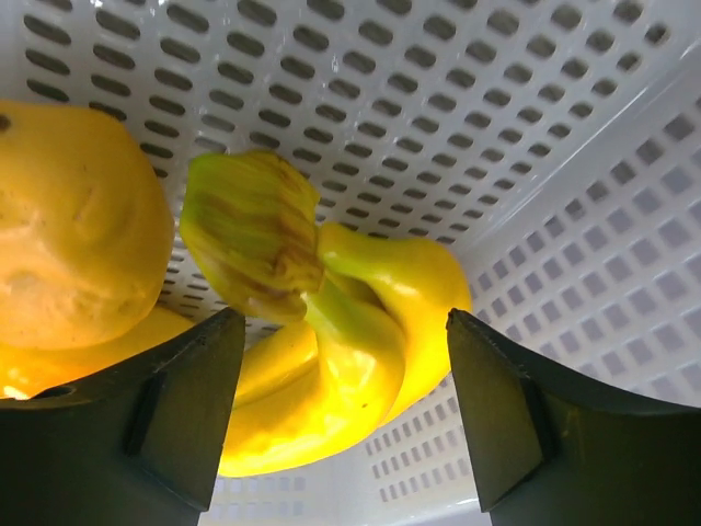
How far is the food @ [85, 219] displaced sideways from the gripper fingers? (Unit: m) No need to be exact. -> left: 0.06 m
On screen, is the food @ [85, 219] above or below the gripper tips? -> above
